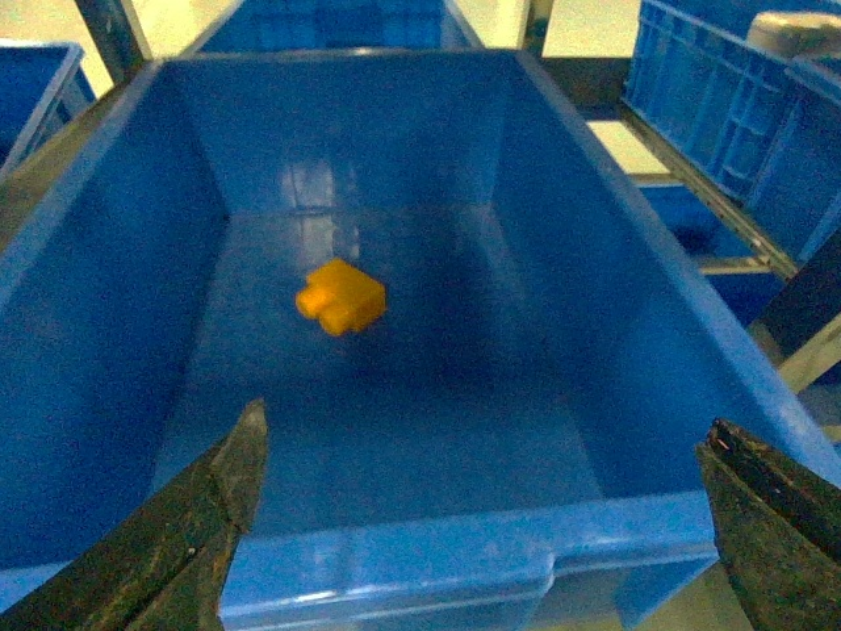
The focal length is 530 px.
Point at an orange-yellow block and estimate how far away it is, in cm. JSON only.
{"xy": [340, 296], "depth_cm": 45.4}
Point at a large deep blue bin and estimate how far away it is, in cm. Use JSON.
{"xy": [396, 558], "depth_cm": 16.0}
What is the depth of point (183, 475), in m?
0.082
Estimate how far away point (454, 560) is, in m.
0.160
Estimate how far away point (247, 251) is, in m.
0.552
